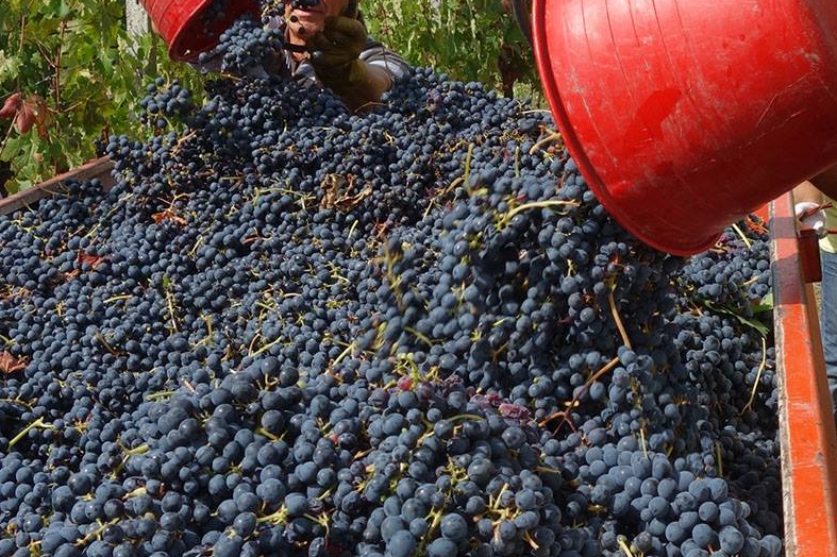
**Question:** What's the spatial distance between point <306, 149> and the green work glove at <342, 58>? Tell me briefly.
**Answer:** Looks like 1.5 feet.

**Question:** How far back is the green work glove at <342, 58> relative to point <764, 117>, as seen by the camera? Answer in a sentence.
**Answer:** The green work glove at <342, 58> sits 4.1 feet further back.

**Question:** Estimate how far from the lens point <306, 149> is. Tell me briefly.
**Answer:** Somewhere near 9.9 feet.

**Question:** Is it point <5, 234> or point <578, 314> that's closer to the camera? Tell me briefly.
**Answer:** Point <578, 314>, it seems.

**Question:** What is the direct line distance between point <764, 117> and point <578, 314>? Answer in a sentence.
**Answer:** I'd say 1.3 feet.

